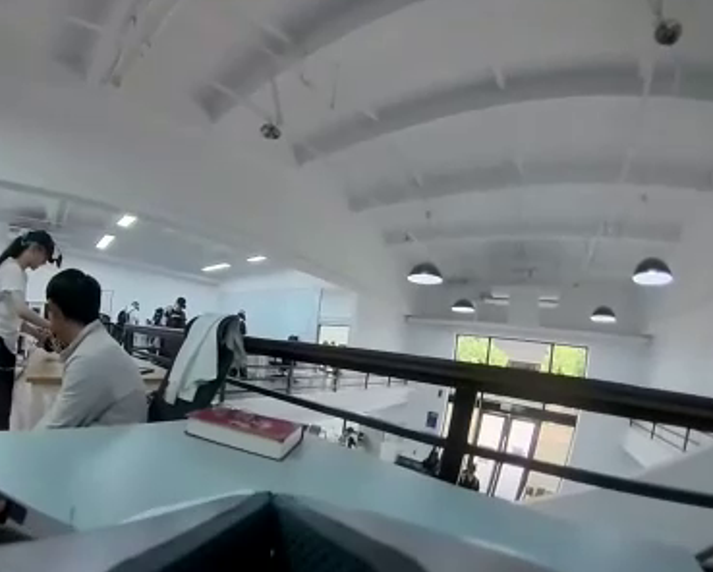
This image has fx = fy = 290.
Question: Which is farther from the spot the photo was taken from, pixel (325,395) or pixel (313,143)?
Answer: pixel (325,395)

Question: Please report the distance between the lens and pixel (157,252). Report lengths in m. Number only.
Answer: 4.82

Question: Tell me the distance between the camera and pixel (199,209). Report lengths in m. Number only.
Answer: 3.08

Question: I'd like to know the distance between pixel (132,126) and pixel (313,143). Report lengths in m. Number only.
Answer: 2.34

Question: Pixel (234,331) vs pixel (132,126): is the first one nearer the camera?
Answer: Yes

Question: Pixel (165,169) — depth in m? Number only.
Answer: 2.73

